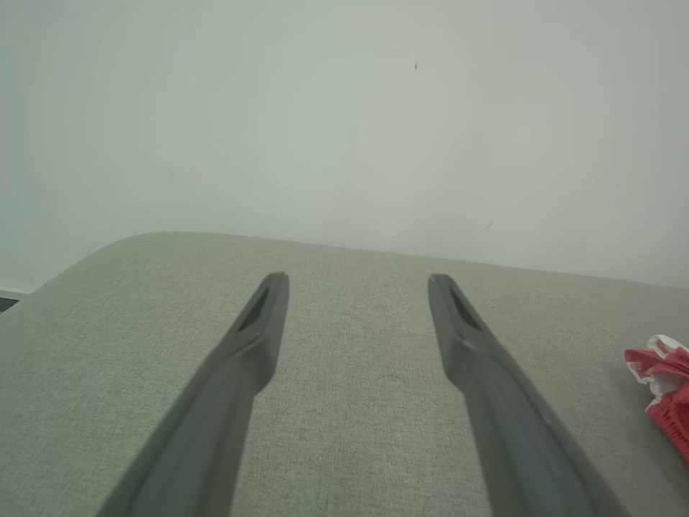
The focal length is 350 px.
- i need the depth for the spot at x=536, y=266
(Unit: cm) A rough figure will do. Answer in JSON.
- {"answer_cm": 67}
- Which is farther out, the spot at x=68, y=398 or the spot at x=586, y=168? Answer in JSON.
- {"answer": "spot at x=586, y=168"}
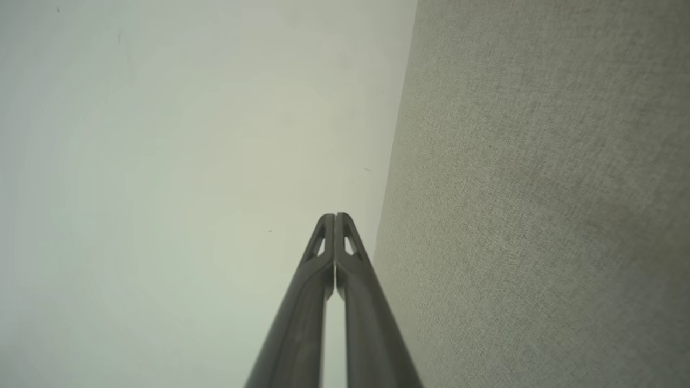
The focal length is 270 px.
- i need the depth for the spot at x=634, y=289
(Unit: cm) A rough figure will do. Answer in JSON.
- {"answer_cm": 11}
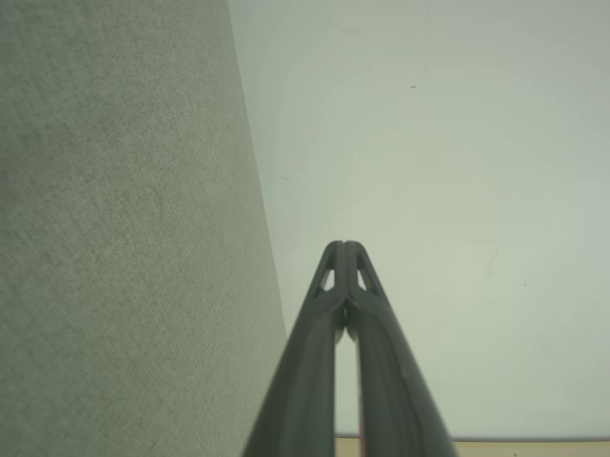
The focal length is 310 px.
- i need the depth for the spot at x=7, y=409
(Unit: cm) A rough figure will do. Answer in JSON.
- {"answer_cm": 12}
